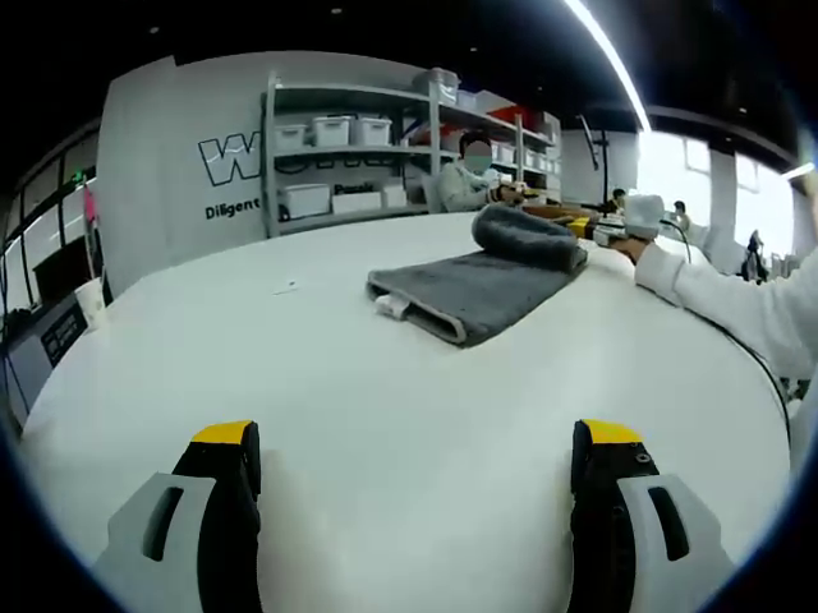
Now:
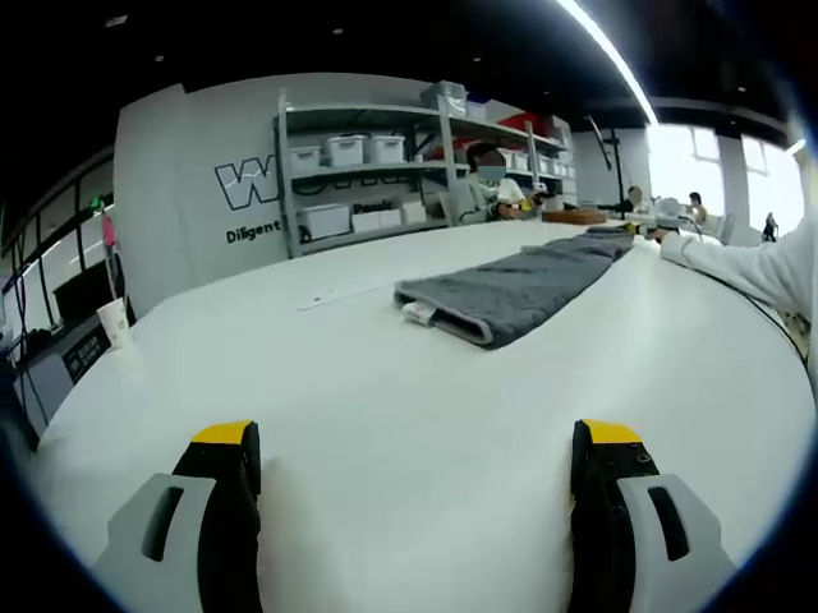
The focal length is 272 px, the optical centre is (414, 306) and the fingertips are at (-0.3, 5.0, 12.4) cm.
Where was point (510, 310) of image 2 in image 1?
[484, 308]
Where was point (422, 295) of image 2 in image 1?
[395, 288]
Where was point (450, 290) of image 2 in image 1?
[424, 283]
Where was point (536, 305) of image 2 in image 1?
[509, 305]
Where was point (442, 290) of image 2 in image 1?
[416, 283]
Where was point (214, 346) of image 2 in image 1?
[189, 331]
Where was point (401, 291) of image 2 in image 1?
[374, 283]
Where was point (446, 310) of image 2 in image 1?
[419, 305]
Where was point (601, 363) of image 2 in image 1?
[571, 369]
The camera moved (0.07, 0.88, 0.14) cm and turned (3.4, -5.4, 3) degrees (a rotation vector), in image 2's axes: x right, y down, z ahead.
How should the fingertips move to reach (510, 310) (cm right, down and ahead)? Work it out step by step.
Match in image 1: (484, 308)
Lens distortion: small
Corrected for the turn = (484, 308) rotated by (-3.4, 5.4, -3) degrees = (513, 320)
Parallax in y = 320 - 310 = 10 px
Pixels from centre = 320 - 306 = 14 px
Depth = (focal length × move down - pixels from centre × move ahead) / parallax = (272 × 0.88 - 14 × 0.14) / 10 = (239.36 - 1.96) / 10 = 237.4 / 10 = 23.7 cm
Right of the camera ≈ 8.8 cm
Down from the camera ≈ 0.4 cm
Offset = (right, down, depth) - fingertips = (8.8, 0.4, 23.7) - (-0.3, 5.0, 12.4) = (9.1, -4.6, 11.3) cm
Would closing now pinch that exact spot? no
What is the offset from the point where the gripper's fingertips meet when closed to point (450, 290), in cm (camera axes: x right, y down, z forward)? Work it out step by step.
Match in image 1: (424, 283)
Lens distortion: small
Corrected for the turn = (424, 283) rotated by (-3.4, 5.4, -3) degrees = (449, 298)
Parallax in y = 298 - 290 = 8 px, too small to triangulate
Depth by eye ≈ 31.0 cm
Right of the camera = (x - centre x) × depth / focal length = (450 - 414) × 31.0 / 272 = 4.1 cm
Down from the camera = (y - centre y) × depth / focal length = (290 - 306) × 31.0 / 272 = -1.8 cm
Offset = (right, down, depth) - fingertips = (4.1, -1.8, 31.0) - (-0.3, 5.0, 12.4) = (4.4, -6.8, 18.6) cm
Would closing now pinch that exact spot? no
